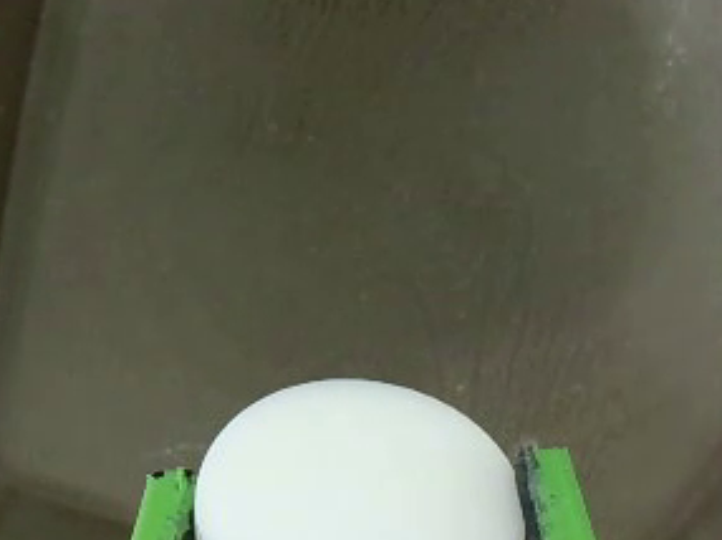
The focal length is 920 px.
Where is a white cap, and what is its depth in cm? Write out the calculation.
Position in the image: (357, 503)
Opposite edges: (198, 531), (521, 531)
Size in the image = 521 - 198 = 323 px
Physical size ≈ 4.7 cm
Distance = focal length × physical size / size in the image = 920 × 4.7 / 323 = 13.4 cm
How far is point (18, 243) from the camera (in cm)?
26.2
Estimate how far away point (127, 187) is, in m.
0.25
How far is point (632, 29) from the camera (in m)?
0.22
